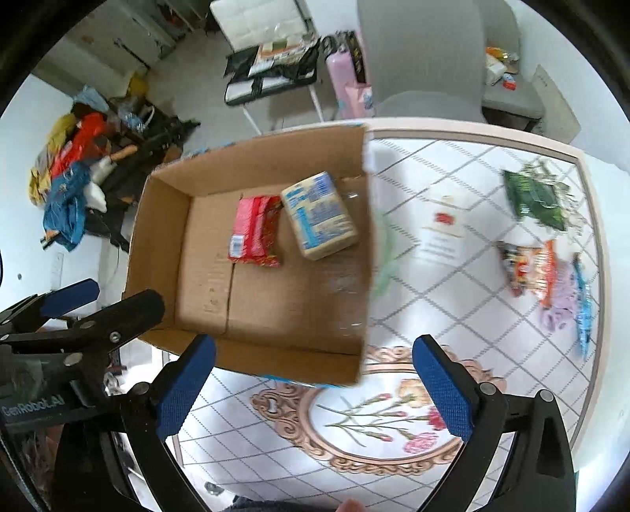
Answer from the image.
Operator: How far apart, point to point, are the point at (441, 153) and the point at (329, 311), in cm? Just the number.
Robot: 26.9
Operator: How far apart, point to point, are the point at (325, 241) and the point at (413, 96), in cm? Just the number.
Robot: 69.0
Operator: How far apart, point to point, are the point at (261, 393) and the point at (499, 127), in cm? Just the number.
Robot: 55.6
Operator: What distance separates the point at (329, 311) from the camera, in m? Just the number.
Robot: 0.290
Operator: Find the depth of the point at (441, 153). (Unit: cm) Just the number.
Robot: 28.3
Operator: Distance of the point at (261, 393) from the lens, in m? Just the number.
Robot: 0.306
